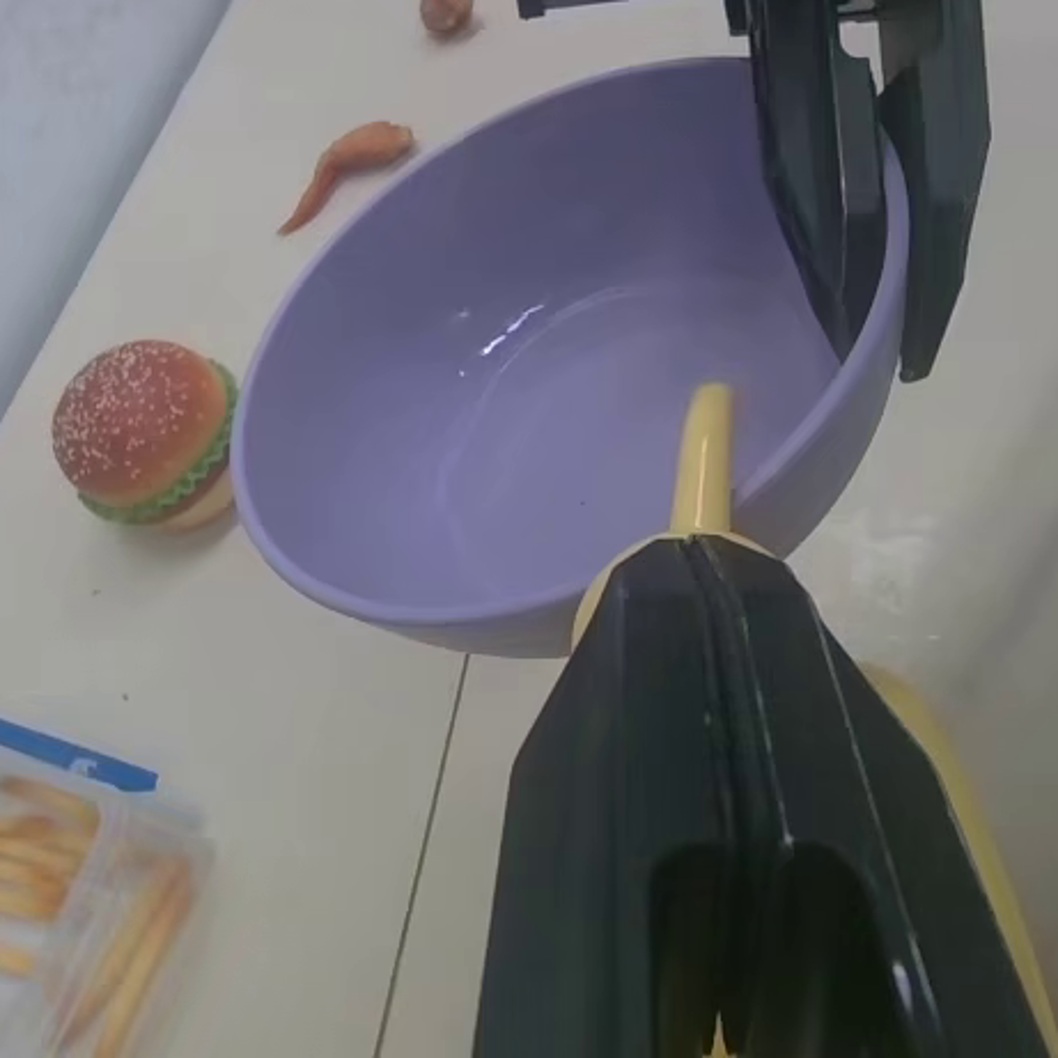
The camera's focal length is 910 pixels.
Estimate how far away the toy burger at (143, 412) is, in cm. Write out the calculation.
Actual size ≈ 7.8 cm
Opposite edges: (139, 525), (146, 341)
Size in pixels = √((146 - 139)² + (525 - 341)²) = 184 px
Distance = focal length · actual size / size in pixels = 910 · 7.8 / 184 = 38.6 cm
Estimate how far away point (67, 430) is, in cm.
36.8
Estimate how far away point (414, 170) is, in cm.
19.4
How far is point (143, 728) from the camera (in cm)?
34.9
